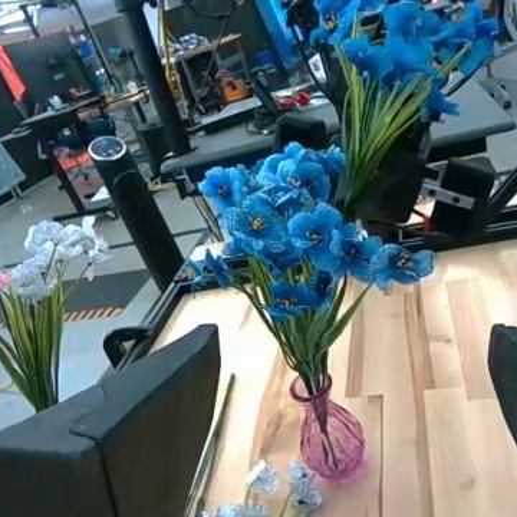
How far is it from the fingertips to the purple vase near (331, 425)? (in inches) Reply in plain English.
Straight-line range from the fingertips to the purple vase near (331, 425): 12.8 inches.
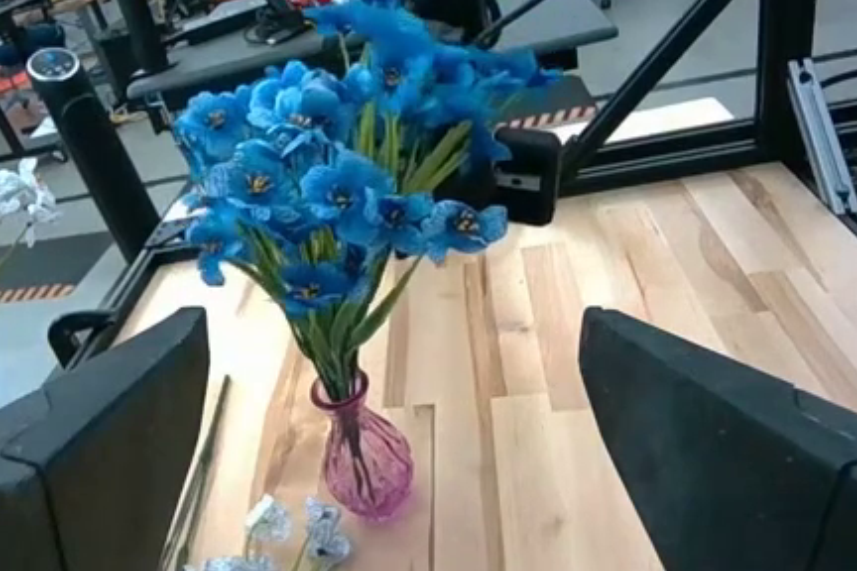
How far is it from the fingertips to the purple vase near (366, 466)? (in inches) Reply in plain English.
Straight-line range from the fingertips to the purple vase near (366, 466): 13.1 inches.
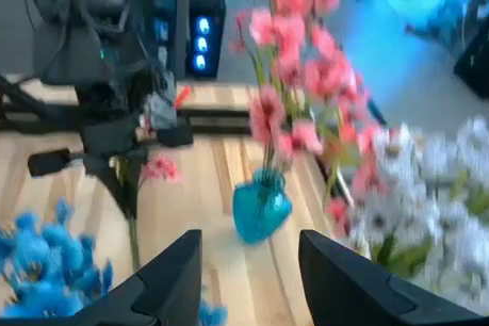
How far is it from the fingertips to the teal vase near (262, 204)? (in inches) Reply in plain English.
Straight-line range from the fingertips to the teal vase near (262, 204): 15.1 inches.
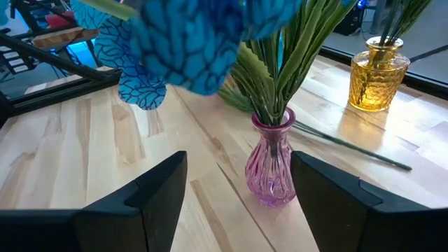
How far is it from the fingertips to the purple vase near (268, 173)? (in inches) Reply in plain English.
Straight-line range from the fingertips to the purple vase near (268, 173): 4.5 inches.
